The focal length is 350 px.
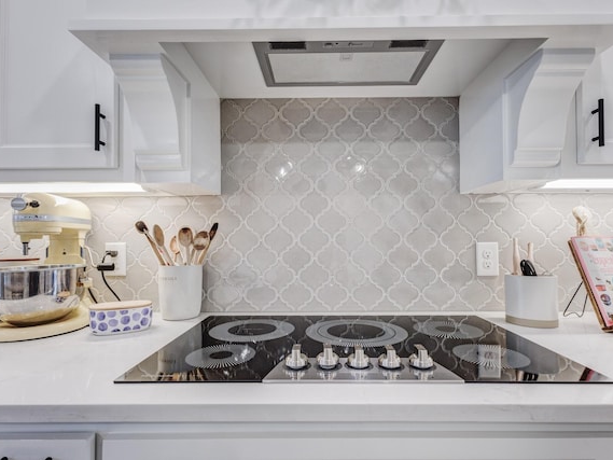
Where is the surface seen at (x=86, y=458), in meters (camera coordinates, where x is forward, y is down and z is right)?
(0.61, 0.39, -0.37)

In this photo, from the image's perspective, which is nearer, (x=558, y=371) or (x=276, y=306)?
(x=558, y=371)

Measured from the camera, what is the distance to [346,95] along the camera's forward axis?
124 centimetres

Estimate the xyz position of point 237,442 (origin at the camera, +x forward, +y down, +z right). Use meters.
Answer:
(0.60, 0.36, -0.12)

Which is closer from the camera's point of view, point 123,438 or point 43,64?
point 123,438

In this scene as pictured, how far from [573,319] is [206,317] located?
1217 millimetres

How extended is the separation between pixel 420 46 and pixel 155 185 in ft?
2.68

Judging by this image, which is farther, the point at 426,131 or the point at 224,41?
the point at 426,131

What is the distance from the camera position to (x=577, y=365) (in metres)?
0.72

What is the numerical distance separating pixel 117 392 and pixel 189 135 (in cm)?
66

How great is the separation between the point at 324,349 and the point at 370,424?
0.18m

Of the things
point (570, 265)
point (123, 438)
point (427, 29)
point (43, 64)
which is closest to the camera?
point (123, 438)

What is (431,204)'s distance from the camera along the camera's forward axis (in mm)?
1266

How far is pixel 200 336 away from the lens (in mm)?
992

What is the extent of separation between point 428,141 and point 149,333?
111 cm

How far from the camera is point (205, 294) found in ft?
4.23

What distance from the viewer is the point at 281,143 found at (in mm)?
1289

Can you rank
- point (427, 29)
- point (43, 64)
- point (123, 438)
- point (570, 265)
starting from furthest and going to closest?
point (570, 265) → point (43, 64) → point (427, 29) → point (123, 438)

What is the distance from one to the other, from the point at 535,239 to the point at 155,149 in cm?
128

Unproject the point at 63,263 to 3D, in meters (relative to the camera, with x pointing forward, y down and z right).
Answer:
(1.14, 0.11, -0.78)

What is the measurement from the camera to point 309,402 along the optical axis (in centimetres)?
59

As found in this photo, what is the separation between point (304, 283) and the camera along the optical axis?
128 centimetres

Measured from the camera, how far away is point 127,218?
1300 millimetres
